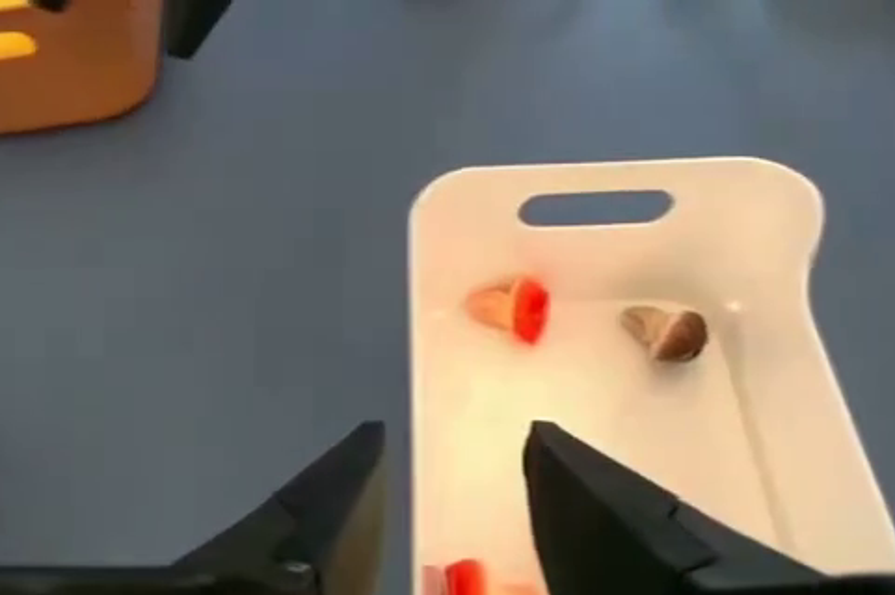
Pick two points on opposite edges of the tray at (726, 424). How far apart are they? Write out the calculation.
True size ~ 14.9 cm
Opposite edges: (414, 422), (843, 404)
Size in pixels = sqrt((843 - 414)**2 + (422 - 404)**2) = 429 px
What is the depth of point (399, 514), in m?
0.235
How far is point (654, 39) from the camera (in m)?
0.365
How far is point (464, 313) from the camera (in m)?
0.272
